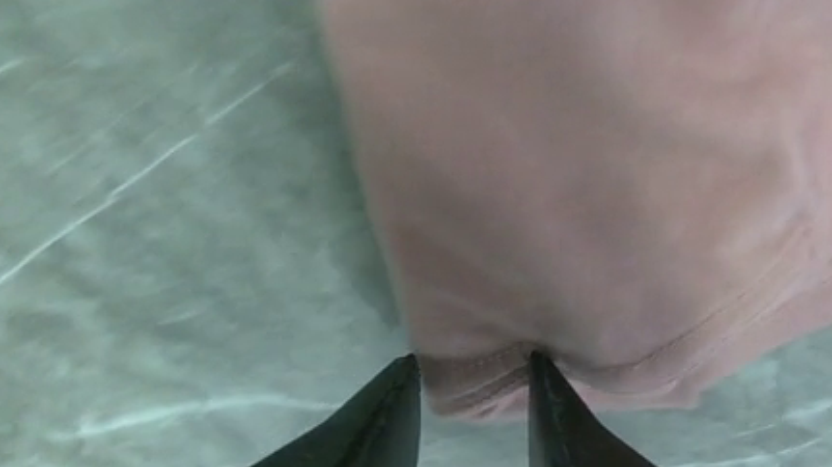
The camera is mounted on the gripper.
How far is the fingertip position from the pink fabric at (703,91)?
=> 68 millimeters.
